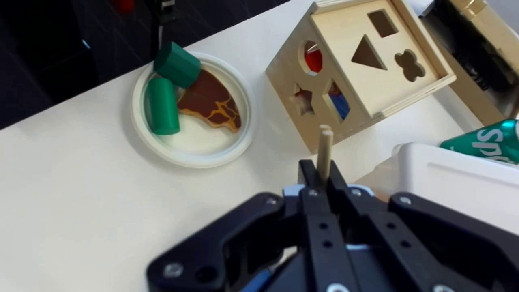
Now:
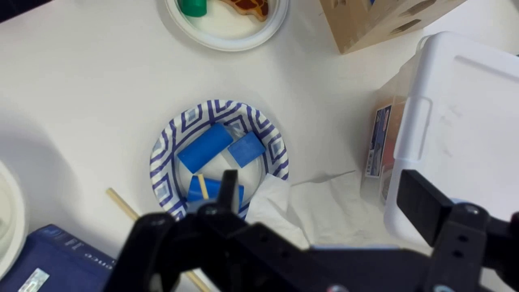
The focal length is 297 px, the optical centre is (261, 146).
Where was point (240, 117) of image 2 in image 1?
hidden
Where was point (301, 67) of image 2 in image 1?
[279, 172]
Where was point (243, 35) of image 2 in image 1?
[218, 149]
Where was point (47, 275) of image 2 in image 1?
out of view
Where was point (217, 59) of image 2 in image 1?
[194, 177]
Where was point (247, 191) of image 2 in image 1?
out of view
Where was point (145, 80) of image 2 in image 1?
[114, 214]
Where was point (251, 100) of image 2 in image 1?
hidden
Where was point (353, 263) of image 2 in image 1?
on the gripper
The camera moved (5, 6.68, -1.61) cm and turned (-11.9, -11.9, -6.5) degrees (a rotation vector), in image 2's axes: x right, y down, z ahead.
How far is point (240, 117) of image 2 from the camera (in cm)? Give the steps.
In image 1: hidden, so can't triangulate
Depth by eye ≈ 34.5 cm
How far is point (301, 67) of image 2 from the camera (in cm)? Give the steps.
In image 1: (279, 172)
Lens distortion: small
With the camera's turn undone = (279, 172) rotated by (11.9, 11.9, 6.5) degrees = (343, 115)
Disparity in y = 115 − 67 = 48 px
Pixels from centre = 115 − 146 = -31 px
Depth = (focal length × move down − pixels from centre × move ahead) ÷ disparity = (297 × 6.68 − (-31) × (-1.61)) ÷ 48 = (1983.96 − 49.91) ÷ 48 = 1934.05 ÷ 48 = 40.3 cm
